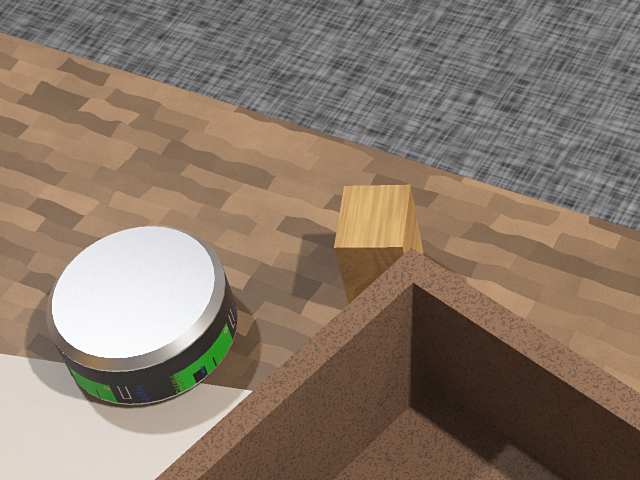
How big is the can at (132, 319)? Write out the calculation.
Actual size ≈ 8.3 cm
Edge pixels: (61, 356), (224, 274)
Apparent size = √((224 - 61)² + (356 - 274)²) = 182 px
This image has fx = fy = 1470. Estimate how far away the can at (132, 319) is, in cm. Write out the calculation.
Depth = focal length × actual size / apparent size = 1470 × 8.3 / 182 = 67.0 cm
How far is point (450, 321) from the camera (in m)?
0.595
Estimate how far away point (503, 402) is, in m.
0.608
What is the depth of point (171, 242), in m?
0.690
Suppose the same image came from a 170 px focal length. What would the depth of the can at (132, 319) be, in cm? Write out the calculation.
Depth = focal length × actual size / apparent size = 170 × 8.3 / 182 = 7.8 cm
